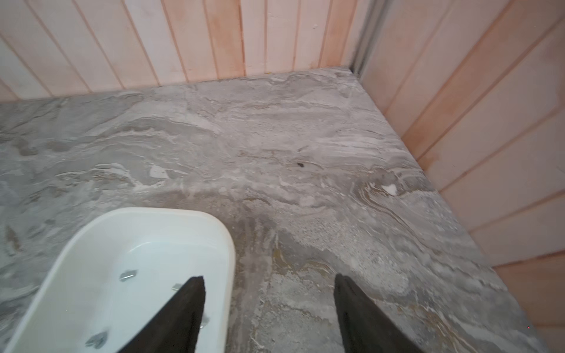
(1) Say how far the tool tip is from the screw near column 128, row 275. Report lengths in millimetres. No need to be exact.
Solution: 229
